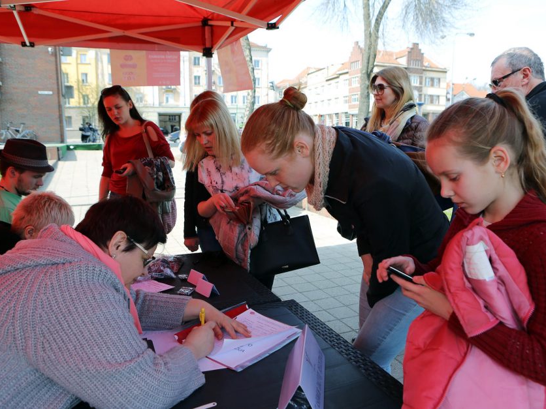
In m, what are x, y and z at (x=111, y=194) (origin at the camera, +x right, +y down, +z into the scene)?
(-1.27, -0.08, 3.28)

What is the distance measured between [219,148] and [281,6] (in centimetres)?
113

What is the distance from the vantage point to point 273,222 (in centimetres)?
213

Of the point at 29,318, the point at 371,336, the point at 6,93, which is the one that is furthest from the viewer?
the point at 6,93

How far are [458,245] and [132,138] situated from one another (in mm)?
2829

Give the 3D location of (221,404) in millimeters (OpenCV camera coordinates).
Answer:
(-128, 495, 1035)

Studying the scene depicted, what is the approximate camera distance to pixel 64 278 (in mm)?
946

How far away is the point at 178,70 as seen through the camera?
11.8 ft

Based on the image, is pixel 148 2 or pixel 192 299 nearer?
pixel 192 299

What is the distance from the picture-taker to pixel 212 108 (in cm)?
232

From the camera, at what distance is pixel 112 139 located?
3.30 m

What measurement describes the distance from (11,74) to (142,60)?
72.7 ft

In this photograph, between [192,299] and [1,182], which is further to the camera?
[1,182]

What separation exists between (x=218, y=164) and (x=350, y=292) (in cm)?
216

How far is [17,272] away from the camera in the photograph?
0.97m

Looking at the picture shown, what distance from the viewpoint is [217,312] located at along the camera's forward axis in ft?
4.78

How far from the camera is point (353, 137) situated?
1.45m

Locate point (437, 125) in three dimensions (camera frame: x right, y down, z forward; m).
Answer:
(0.42, -0.20, 1.07)

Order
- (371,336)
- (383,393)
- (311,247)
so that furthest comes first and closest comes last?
(311,247) → (371,336) → (383,393)

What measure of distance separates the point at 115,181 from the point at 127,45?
1.20 m

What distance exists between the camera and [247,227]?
2.12 m

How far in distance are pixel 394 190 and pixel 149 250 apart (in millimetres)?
775
